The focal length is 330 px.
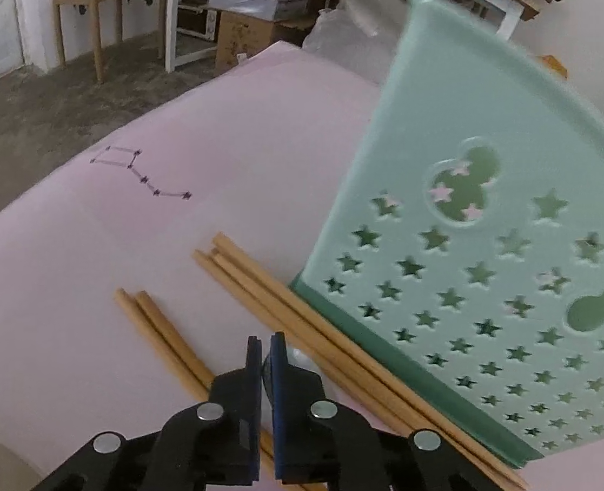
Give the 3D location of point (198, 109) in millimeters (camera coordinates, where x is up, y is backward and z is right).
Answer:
(115, -251, -84)

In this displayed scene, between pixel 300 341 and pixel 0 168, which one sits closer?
pixel 300 341

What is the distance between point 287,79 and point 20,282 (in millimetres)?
305

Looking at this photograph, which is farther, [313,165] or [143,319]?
[313,165]

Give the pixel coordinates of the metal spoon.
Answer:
(298, 358)

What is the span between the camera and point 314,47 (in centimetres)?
108.4

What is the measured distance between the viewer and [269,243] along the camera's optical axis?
18.6 centimetres

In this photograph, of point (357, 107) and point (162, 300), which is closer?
point (162, 300)

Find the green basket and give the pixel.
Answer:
(509, 254)

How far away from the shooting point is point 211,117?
246 millimetres

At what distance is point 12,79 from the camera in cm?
98.3

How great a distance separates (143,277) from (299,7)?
4.225 ft

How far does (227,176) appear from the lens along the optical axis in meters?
0.21

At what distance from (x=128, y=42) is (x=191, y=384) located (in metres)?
1.83

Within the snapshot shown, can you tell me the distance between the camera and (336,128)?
0.915ft

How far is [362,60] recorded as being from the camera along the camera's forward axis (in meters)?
1.15

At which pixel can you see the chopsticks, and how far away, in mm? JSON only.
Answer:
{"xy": [170, 334], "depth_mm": 138}

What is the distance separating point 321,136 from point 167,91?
3.539ft

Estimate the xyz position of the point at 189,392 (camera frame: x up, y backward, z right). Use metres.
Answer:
(-0.063, -0.127, -0.047)

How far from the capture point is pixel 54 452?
0.297 ft
